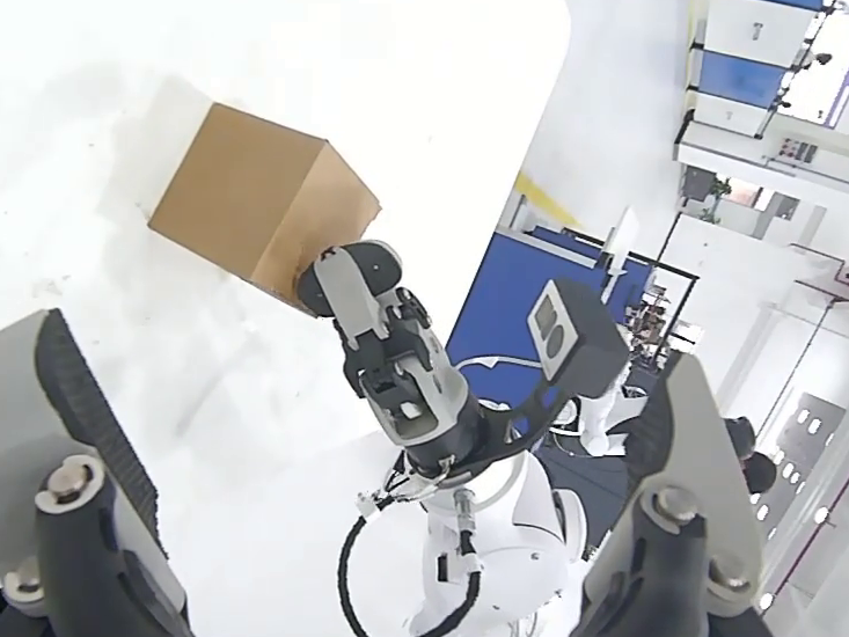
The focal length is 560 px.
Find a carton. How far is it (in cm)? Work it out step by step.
Pixel: (241, 192)
Endpoints: (184, 155), (344, 243)
Apparent size = sqrt((344 - 184)^2 + (243 - 155)^2) = 183 px
Real size ≈ 10.1 cm
Distance from the camera = focal length * real size / apparent size = 560 * 10.1 / 183 = 30.9 cm
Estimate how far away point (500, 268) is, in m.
1.345
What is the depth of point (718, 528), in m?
0.080
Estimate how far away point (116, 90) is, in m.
0.259
